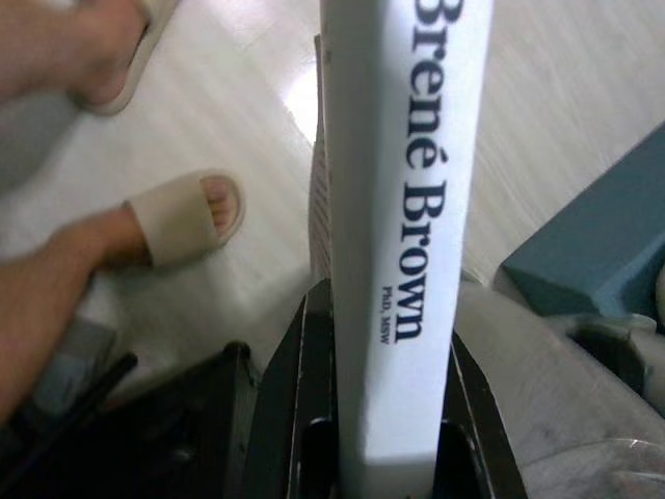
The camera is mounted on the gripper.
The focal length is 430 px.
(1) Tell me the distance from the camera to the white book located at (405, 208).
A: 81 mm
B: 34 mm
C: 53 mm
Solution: C
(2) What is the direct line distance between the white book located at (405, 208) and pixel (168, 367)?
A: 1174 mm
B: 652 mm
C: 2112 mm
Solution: B
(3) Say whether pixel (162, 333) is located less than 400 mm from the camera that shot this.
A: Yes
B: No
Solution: B
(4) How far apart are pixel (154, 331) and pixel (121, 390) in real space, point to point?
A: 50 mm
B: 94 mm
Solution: B
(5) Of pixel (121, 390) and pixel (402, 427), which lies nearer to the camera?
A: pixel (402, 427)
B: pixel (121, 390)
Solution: A
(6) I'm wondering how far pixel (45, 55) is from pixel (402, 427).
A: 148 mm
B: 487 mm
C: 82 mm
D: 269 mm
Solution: B
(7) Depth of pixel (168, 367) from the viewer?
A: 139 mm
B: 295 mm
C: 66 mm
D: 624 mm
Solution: D
